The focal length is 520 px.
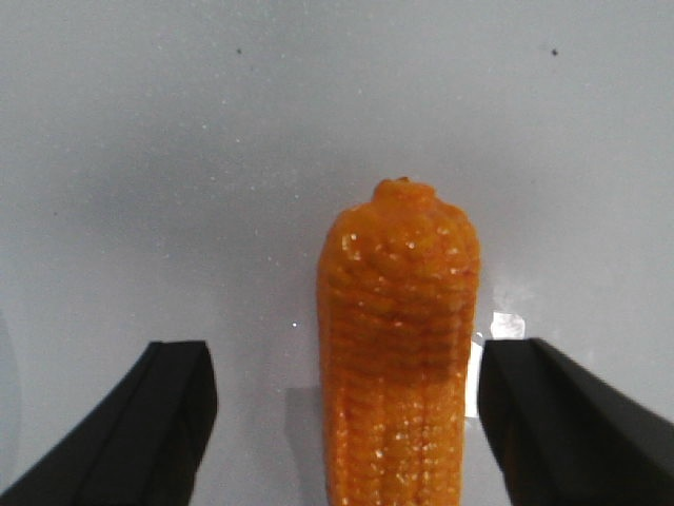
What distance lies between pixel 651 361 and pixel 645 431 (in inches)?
4.51

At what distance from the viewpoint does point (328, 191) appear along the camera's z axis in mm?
171

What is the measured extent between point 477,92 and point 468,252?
0.194 ft

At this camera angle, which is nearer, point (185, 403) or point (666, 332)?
point (185, 403)

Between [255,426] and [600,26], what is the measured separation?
17.2 centimetres

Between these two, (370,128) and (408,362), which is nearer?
(408,362)

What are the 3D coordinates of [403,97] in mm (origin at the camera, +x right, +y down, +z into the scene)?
(22, -46, 166)

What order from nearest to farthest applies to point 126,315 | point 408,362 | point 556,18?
point 408,362, point 556,18, point 126,315

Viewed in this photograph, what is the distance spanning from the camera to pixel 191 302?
0.180m

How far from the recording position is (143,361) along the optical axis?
4.07 inches

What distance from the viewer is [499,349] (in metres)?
0.106

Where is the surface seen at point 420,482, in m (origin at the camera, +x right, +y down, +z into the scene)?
(0.023, 0.064, 0.139)

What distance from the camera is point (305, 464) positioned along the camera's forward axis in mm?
186

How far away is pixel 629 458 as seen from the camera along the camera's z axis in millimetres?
73

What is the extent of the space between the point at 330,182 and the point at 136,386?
0.311ft

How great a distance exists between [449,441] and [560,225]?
0.255ft

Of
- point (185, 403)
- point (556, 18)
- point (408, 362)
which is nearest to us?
point (185, 403)

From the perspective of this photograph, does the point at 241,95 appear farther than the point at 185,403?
Yes

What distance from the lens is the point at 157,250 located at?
0.584 feet

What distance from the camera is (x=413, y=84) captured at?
16.5 cm

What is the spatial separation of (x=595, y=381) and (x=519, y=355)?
1.5 cm

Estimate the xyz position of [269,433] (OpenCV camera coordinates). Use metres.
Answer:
(-0.023, 0.069, 0.185)

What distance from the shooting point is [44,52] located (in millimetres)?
171
